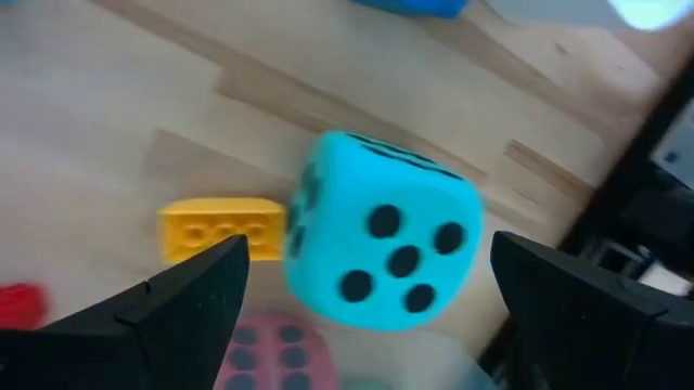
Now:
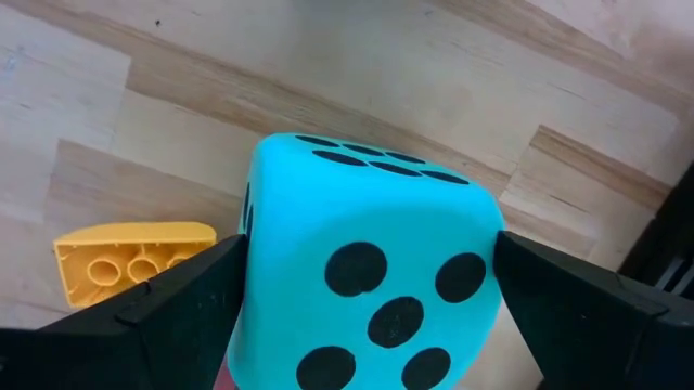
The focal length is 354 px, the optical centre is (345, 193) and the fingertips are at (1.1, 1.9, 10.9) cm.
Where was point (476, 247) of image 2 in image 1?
[461, 219]
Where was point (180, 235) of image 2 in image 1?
[253, 208]
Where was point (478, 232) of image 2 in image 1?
[464, 210]
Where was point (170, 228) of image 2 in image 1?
[244, 202]
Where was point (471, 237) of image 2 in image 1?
[458, 212]
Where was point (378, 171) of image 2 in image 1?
[404, 163]
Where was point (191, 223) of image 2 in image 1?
[259, 199]
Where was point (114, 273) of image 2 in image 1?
[200, 237]
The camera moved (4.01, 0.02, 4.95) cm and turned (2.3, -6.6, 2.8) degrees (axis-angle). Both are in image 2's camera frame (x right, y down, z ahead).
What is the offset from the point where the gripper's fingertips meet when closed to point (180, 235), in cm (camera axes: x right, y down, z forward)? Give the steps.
Match in image 1: (253, 208)
Lens distortion: small
With the camera's turn undone = (253, 208) rotated by (-2.3, 6.6, -2.8) degrees = (296, 225)
Disparity in x = 296 - 180 = 116 px
Pixels from centre = 296 - 345 = -49 px
Depth = (focal length × move right - pixels from centre × move ahead) / disparity = (354 × 4.01 - (-49) × 4.95) / 116 = (1419.54 - (-242.55)) / 116 = 1662.09 / 116 = 14.3 cm
Right of the camera = (x - centre x) × depth / focal length = (180 - 345) × 14.3 / 354 = -6.7 cm
Down from the camera = (y - centre y) × depth / focal length = (235 - 193) × 14.3 / 354 = 1.7 cm
Offset = (right, down, depth) - fingertips = (-6.7, 1.7, 14.3) - (1.1, 1.9, 10.9) = (-7.8, -0.2, 3.4) cm
Would the fingertips close on that exact spot? no
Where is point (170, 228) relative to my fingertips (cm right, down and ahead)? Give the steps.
Match in image 1: (244, 202)
Lens distortion: small
With the camera's turn undone = (244, 202) rotated by (-2.3, 6.6, -2.8) degrees = (288, 220)
Disparity in x = 288 - 170 = 118 px
Pixels from centre = 288 - 345 = -57 px
Depth = (focal length × move right - pixels from centre × move ahead) / disparity = (354 × 4.01 - (-57) × 4.95) / 118 = (1419.54 - (-282.15)) / 118 = 1701.69 / 118 = 14.4 cm
Right of the camera = (x - centre x) × depth / focal length = (170 - 345) × 14.4 / 354 = -7.1 cm
Down from the camera = (y - centre y) × depth / focal length = (228 - 193) × 14.4 / 354 = 1.4 cm
Offset = (right, down, depth) - fingertips = (-7.1, 1.4, 14.4) - (1.1, 1.9, 10.9) = (-8.2, -0.5, 3.5) cm
Would the fingertips close on that exact spot? no
